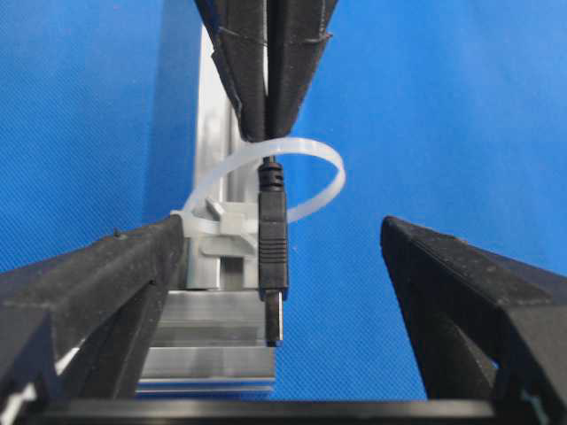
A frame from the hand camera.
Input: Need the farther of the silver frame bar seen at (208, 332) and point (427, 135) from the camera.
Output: point (427, 135)
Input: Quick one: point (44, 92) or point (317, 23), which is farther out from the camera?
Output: point (44, 92)
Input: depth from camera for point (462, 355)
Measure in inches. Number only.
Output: 4.5
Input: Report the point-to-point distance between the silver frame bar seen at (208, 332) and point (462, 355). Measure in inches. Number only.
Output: 3.4
